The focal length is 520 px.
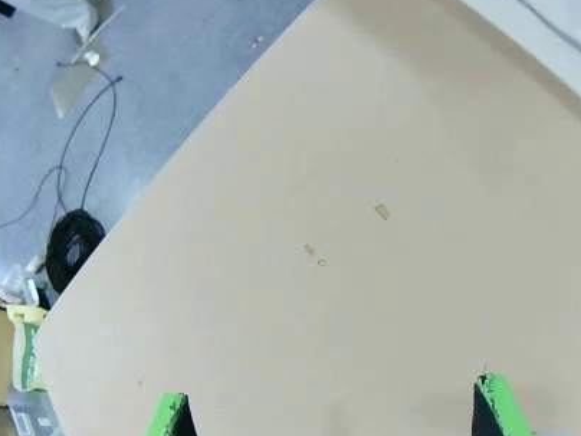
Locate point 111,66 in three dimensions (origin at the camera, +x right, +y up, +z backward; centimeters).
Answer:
(-72.4, 60.3, -195.5)

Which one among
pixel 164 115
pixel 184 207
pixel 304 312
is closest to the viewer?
pixel 304 312

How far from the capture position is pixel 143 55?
1.862 metres

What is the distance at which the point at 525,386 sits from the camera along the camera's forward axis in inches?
10.49

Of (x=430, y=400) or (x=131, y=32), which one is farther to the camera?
(x=131, y=32)

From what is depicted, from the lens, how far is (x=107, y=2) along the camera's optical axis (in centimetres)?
215.5

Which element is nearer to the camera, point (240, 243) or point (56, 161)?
point (240, 243)

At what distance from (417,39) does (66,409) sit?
469mm

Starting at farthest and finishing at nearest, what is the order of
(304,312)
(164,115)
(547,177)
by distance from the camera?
(164,115) > (304,312) > (547,177)

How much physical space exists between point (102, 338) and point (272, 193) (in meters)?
0.220

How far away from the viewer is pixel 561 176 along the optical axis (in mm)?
286

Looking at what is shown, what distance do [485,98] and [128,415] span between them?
0.383 metres

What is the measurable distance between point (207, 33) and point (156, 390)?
4.963 ft

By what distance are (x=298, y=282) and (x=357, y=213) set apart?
0.209 ft

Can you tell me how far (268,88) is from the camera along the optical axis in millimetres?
427

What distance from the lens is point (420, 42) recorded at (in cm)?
36.0

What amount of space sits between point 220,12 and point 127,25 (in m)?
0.535

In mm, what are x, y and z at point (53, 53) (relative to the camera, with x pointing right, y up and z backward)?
(-1157, 792, -2275)

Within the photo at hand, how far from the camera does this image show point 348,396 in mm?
322

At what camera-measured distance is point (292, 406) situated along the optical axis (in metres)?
0.341

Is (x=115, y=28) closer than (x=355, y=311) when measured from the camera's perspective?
No

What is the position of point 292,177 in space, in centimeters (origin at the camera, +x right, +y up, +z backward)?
(0.1, 3.0, -39.0)

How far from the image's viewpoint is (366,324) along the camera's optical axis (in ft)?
1.081
